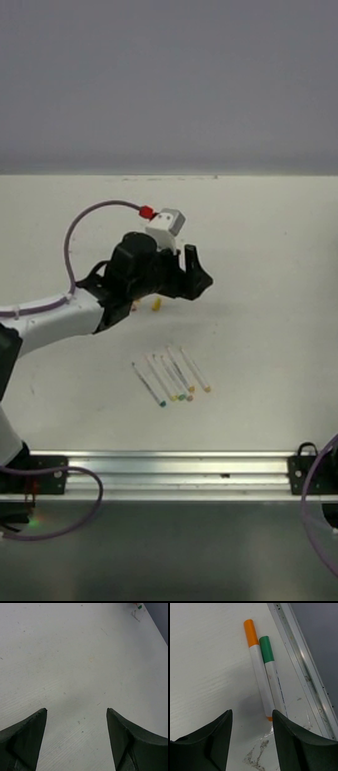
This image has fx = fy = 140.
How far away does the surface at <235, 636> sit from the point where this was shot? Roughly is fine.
17 cm.
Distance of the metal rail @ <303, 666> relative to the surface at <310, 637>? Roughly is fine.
4 cm.
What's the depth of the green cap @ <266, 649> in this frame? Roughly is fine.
16 cm.
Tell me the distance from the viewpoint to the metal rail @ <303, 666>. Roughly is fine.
20 cm.
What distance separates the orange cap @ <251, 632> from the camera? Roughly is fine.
16 cm.
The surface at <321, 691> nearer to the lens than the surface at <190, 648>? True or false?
False.
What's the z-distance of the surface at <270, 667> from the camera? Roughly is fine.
17 cm.
